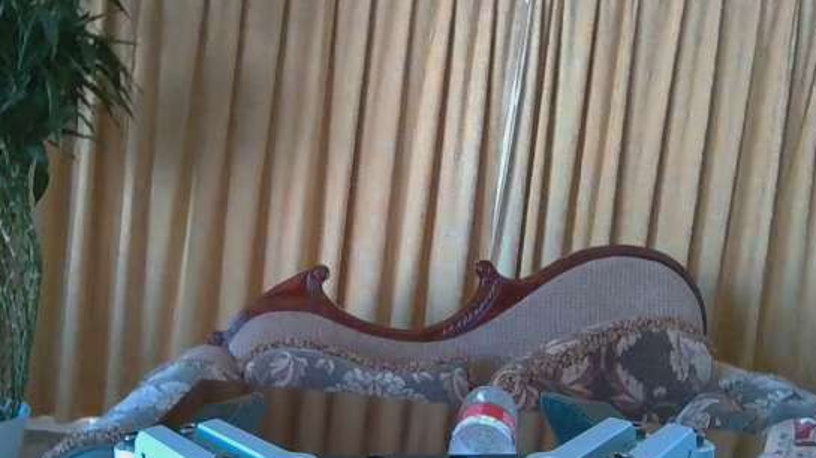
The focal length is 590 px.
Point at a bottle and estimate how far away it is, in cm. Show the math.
Pixel: (485, 428)
Edges: (457, 420), (517, 420)
Span in pixels = 517 - 457 = 60 px
Actual span ≈ 6.3 cm
Depth = focal length * actual span / span in pixels = 590 * 6.3 / 60 = 62.0 cm
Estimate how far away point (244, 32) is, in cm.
243.3
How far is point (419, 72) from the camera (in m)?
2.48
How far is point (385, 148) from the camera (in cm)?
247.8
